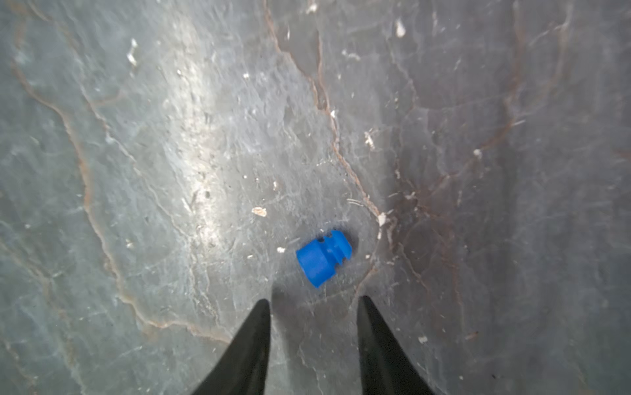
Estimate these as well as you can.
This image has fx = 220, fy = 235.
Operator: Estimate the true distance between the stopper located at <322, 258> and pixel <441, 28>.
Robot: Roughly 0.098 metres
Operator: how far away is the stopper located at <322, 258> from the camera in this shot
Robot: Roughly 0.095 metres
Operator: How much is the distance from pixel <317, 270> to pixel <549, 373>?
Robot: Roughly 0.140 metres
